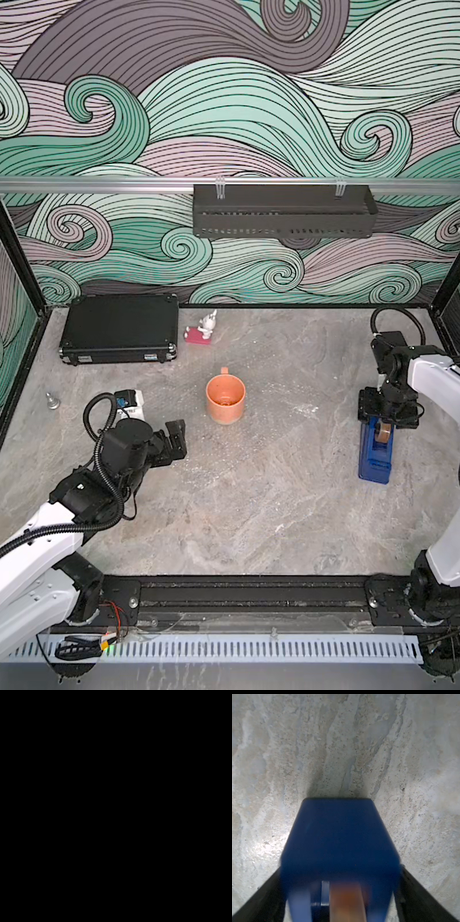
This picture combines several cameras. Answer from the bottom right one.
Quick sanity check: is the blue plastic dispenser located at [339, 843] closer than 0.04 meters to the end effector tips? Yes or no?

yes

